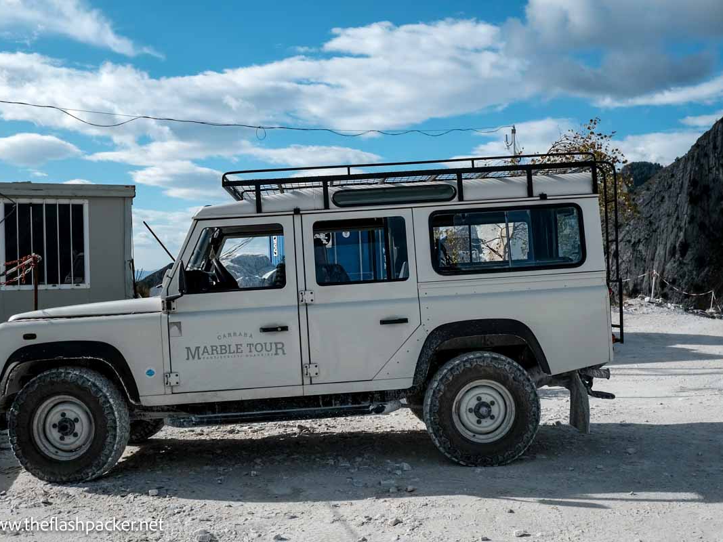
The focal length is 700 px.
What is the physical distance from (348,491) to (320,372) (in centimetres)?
101

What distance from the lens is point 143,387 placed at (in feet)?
19.2

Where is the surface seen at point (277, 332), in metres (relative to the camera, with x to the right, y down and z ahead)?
(-0.70, 0.51, 5.87)

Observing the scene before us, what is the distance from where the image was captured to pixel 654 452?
6.20m

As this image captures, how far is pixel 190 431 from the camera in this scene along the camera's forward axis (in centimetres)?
796

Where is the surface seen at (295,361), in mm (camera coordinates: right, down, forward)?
(-550, 757, 5869)

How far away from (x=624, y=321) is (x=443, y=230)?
54.6 ft

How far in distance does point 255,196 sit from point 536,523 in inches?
137

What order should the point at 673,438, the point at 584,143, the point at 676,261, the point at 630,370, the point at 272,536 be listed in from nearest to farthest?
the point at 272,536
the point at 673,438
the point at 630,370
the point at 584,143
the point at 676,261

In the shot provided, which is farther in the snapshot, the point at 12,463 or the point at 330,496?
the point at 12,463

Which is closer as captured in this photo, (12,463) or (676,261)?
(12,463)

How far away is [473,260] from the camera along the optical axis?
606cm

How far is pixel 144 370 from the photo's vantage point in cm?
583

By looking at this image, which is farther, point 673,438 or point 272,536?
point 673,438

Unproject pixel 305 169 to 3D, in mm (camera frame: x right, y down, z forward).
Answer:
(-476, -869, 6009)

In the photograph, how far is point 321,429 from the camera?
7778 mm

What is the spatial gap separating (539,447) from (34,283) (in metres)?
6.75

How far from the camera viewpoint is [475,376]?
5.90 metres

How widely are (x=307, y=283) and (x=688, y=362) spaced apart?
9373mm

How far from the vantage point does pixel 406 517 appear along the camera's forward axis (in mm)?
4708

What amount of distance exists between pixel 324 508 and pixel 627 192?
23801 millimetres

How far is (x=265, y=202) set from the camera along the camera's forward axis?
238 inches

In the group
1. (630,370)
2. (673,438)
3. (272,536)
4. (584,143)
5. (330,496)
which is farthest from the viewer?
(584,143)
